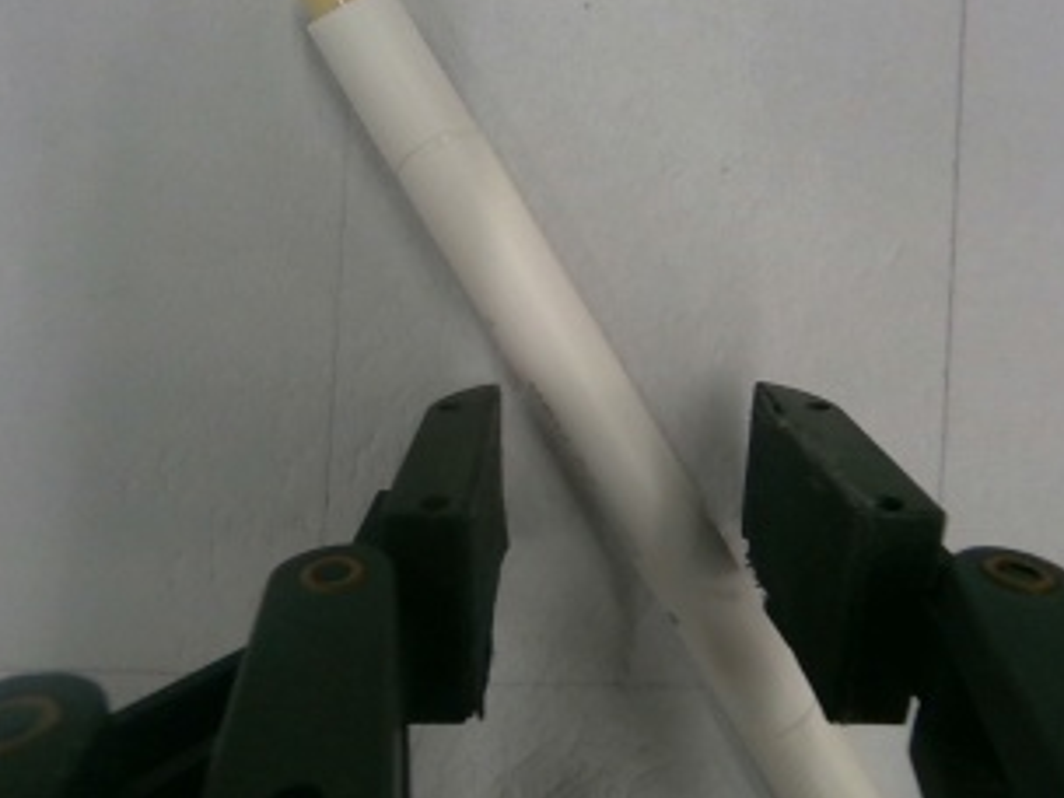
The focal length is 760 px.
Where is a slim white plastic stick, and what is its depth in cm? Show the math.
Pixel: (414, 113)
Edge pixels: (554, 425), (629, 380)
Span in pixels = sqrt((629 - 554)**2 + (425 - 380)**2) = 87 px
Real span ~ 1.2 cm
Depth = focal length * real span / span in pixels = 760 * 1.2 / 87 = 10.5 cm
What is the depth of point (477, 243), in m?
0.10
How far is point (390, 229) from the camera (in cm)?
10.8
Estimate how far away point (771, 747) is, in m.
0.11
